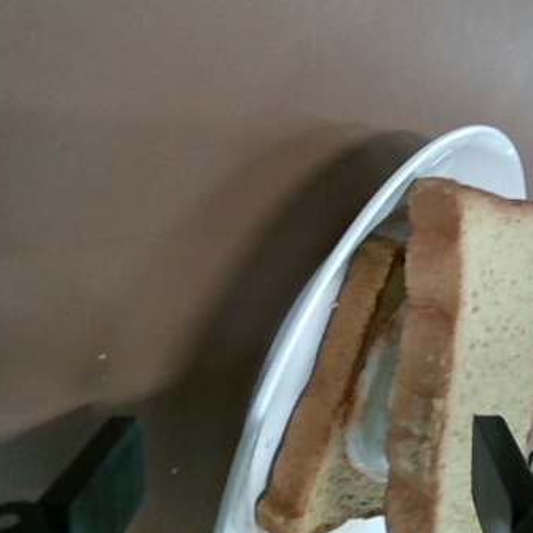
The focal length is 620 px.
Vertically, in the tool's frame, how far is it from the tool tip's line to the plate at (477, 157), in cm?
7 cm up
In which direction and by how much should the end effector translate sideways to align with the plate at (477, 157), in cm?
6 cm to the right
How far in front of the tool tip does the plate at (477, 157) sit along the gripper's axis, ignoring sideways offset, in cm?
Roughly 9 cm
